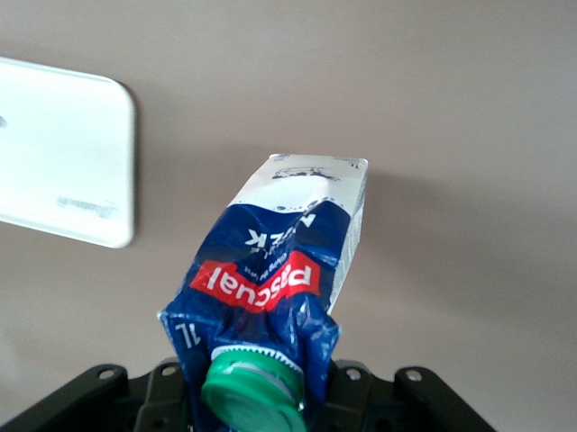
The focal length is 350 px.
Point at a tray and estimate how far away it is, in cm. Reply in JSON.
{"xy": [64, 172], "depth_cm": 46.1}
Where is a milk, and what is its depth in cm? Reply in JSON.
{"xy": [280, 270], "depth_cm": 12.6}
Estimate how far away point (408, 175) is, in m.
0.39
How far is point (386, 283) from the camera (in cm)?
43.0
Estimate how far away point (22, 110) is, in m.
0.44
